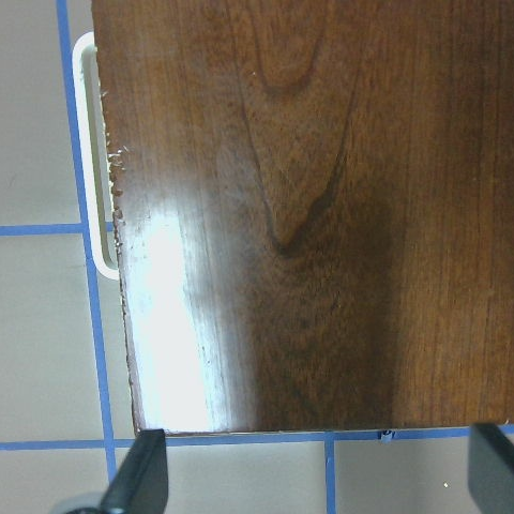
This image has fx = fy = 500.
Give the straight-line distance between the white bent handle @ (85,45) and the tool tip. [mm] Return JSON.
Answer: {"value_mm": 293}
